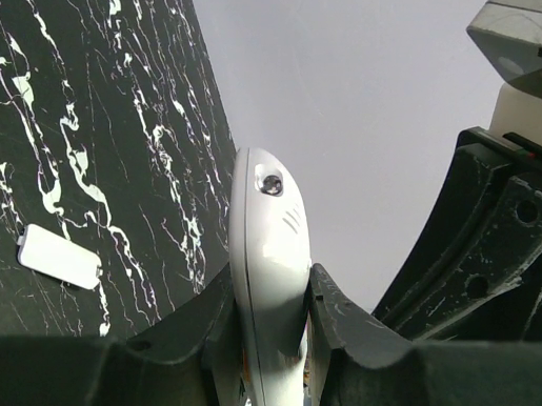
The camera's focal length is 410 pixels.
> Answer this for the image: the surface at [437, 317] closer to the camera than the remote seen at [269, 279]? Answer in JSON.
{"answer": false}
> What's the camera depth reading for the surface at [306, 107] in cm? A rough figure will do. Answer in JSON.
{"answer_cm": 73}
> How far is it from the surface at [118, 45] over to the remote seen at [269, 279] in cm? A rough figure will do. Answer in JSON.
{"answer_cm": 38}
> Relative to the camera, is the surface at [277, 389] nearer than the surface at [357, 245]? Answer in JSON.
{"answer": true}
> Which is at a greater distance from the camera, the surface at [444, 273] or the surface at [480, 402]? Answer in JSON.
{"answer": "surface at [444, 273]"}
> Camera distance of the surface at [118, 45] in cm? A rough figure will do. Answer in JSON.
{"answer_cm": 41}
